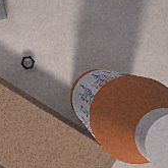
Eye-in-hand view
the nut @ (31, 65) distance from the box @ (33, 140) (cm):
7.6
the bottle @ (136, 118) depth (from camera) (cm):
16.0
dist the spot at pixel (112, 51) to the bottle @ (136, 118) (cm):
14.2
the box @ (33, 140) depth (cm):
24.6
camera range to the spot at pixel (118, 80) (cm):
18.7
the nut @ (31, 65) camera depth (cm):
27.3
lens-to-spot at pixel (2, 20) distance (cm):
26.5
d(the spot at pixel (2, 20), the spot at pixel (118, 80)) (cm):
14.5
